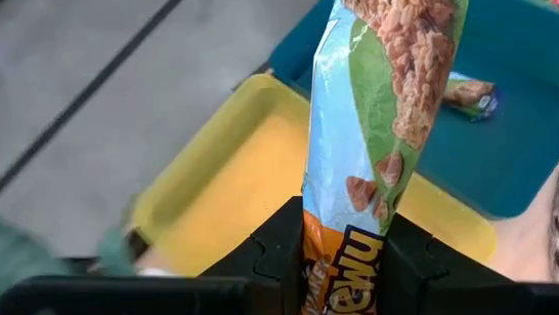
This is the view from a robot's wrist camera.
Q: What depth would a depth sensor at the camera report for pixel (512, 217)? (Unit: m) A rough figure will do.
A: 0.24 m
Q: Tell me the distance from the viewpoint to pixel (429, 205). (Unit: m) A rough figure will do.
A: 0.29 m
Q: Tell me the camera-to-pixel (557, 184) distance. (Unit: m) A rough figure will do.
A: 0.29 m
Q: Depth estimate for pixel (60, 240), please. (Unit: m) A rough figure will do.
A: 1.36 m
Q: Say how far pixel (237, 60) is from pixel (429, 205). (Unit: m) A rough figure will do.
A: 1.31 m
